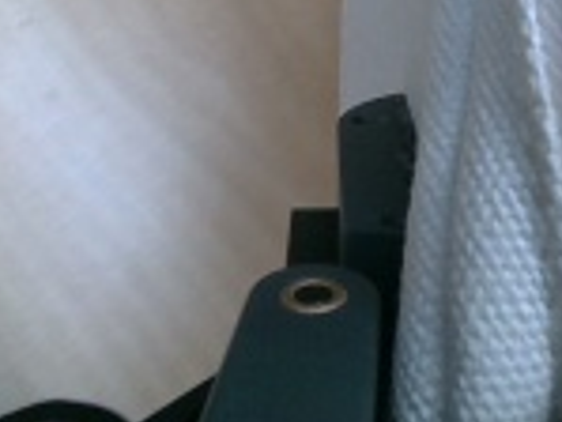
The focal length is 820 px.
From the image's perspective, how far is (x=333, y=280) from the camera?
7.5 centimetres

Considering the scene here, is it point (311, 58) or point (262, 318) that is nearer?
point (262, 318)

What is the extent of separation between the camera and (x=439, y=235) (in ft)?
0.241

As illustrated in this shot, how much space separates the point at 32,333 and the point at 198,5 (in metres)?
0.087

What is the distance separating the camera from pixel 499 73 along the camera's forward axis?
71 millimetres

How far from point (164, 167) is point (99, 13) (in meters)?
0.042

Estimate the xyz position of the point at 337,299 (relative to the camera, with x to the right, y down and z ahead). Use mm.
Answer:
(5, 8, 73)

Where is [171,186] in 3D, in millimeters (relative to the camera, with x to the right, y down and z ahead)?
(-23, -6, 182)

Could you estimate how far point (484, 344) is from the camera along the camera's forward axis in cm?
6.8

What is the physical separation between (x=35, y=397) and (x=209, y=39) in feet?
0.293

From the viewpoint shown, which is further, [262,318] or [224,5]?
[224,5]

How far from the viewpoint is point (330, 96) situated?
0.201 m

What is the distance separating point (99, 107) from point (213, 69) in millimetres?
28

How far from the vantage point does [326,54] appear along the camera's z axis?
0.678ft

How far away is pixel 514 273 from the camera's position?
0.224 ft

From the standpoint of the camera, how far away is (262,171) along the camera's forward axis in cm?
18.9

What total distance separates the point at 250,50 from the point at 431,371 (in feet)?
0.467

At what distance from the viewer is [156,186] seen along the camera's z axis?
18.2cm

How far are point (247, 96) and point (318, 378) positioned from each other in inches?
5.44

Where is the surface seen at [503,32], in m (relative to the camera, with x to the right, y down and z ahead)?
(0.020, -0.016, 0.071)
